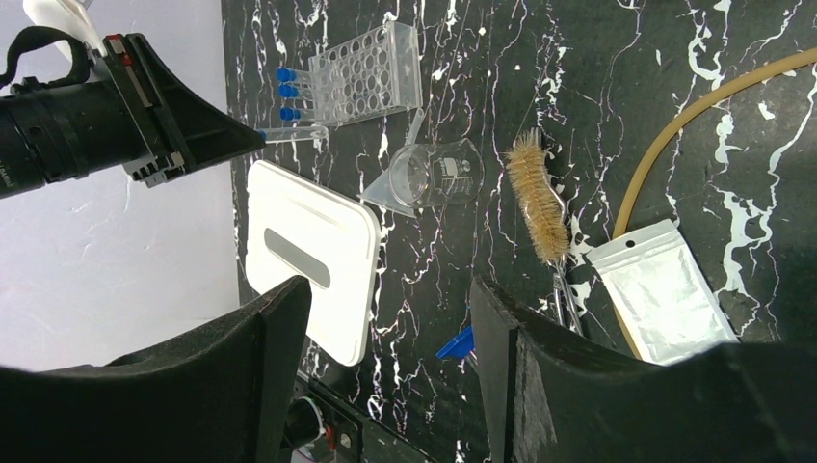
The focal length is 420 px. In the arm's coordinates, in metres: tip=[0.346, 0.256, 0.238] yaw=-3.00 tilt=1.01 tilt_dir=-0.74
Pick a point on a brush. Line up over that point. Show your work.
Brush: at (542, 207)
Going straight down, the gripper lands at: (609, 226)
Error right in the image ≈ -0.036 m
Error up in the image ≈ 0.013 m
Image right, in the arm's axes = (cos(yaw), sin(yaw)) = (cos(-3.00), sin(-3.00)) = (-0.990, -0.141)
Image up, in the arm's axes = (-sin(yaw), cos(yaw)) = (0.141, -0.990)
Move = error right × image right + error up × image up = -0.036 × (-0.990, -0.141) + 0.013 × (0.141, -0.990) = (0.037, -0.008) m
Goal = tip + move = (0.346, 0.256) + (0.037, -0.008) = (0.383, 0.248) m
Distance to move = √(0.037² + (-0.008)²) = 0.038 m
Lined up to begin with (within 0.02 m)? 0.038 ≥ 0.02, so no
